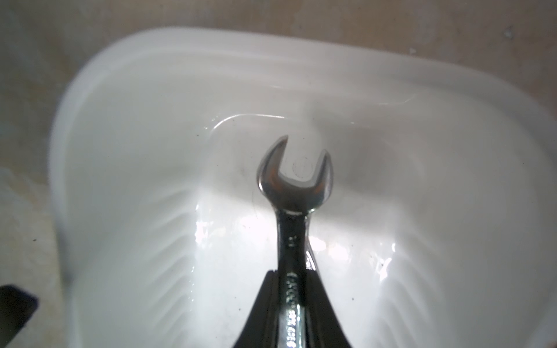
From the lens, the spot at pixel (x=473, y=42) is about 0.101 metres away.
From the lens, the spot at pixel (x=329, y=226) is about 0.123 metres away.
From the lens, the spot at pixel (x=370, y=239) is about 0.122 metres away.
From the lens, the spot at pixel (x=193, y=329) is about 0.151 metres away.
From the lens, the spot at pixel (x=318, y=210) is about 0.121 metres away.
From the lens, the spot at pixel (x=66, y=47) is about 0.119 metres away.
